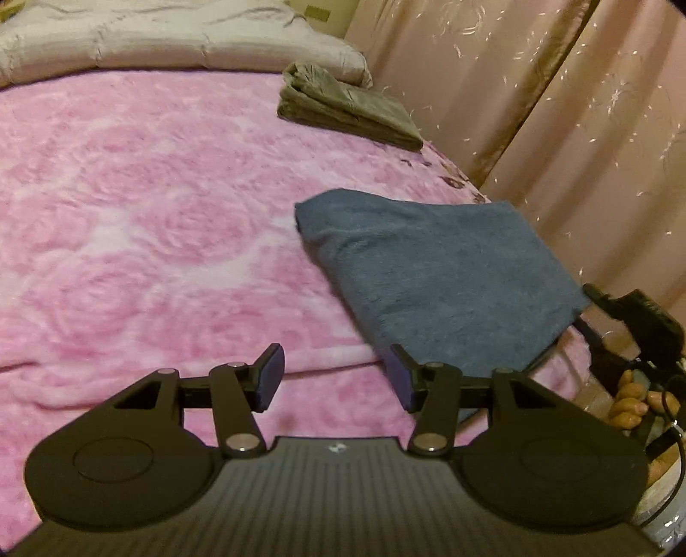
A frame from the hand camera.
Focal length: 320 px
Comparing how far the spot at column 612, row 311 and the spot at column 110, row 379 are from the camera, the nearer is the spot at column 110, row 379.
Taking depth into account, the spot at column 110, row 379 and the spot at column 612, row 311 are 45.9 cm apart.
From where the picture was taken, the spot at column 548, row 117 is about 66.3 cm away.
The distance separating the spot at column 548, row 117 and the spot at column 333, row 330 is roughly 84.1 cm.
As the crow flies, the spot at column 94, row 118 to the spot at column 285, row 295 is 44.5 cm.
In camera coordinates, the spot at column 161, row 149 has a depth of 36.8 cm.
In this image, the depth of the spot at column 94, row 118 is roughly 35.5 cm.
